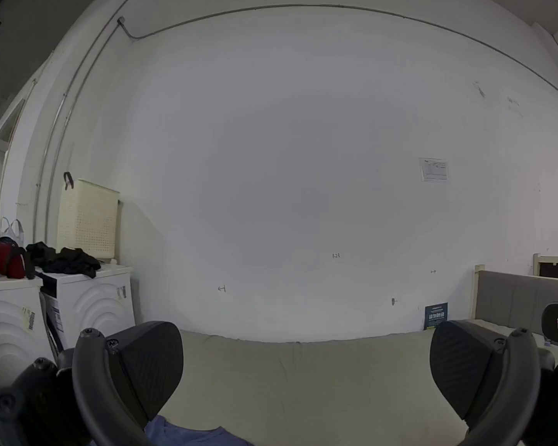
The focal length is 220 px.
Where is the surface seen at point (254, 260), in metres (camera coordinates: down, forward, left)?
(0.211, 1.215, 0.137)

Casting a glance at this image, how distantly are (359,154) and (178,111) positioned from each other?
4.304 feet

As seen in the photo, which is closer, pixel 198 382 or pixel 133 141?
pixel 198 382

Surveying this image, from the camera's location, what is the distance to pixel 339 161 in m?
1.22

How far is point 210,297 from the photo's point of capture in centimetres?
122.2

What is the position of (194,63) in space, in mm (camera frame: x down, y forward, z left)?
(-1299, 1432, 746)

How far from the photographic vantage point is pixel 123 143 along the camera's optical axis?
144.3 cm

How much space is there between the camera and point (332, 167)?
1.22m

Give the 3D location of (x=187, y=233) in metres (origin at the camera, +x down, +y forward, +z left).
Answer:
(0.066, 1.284, 0.565)

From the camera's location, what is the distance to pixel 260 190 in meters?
1.25

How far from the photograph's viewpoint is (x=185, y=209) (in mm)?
1303

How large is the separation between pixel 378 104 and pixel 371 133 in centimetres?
25.4

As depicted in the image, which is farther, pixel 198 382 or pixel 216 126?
pixel 216 126

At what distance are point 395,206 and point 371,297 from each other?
1.812 feet

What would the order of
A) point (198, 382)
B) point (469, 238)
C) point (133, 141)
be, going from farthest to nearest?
point (133, 141) → point (469, 238) → point (198, 382)

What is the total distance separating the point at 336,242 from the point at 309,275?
235 mm

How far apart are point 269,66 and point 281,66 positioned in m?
0.09

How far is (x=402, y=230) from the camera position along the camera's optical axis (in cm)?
113.7

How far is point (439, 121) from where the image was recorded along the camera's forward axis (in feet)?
3.78

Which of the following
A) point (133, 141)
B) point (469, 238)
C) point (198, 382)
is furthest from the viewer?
point (133, 141)

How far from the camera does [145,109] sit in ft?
4.73

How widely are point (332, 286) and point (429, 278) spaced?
0.61 meters
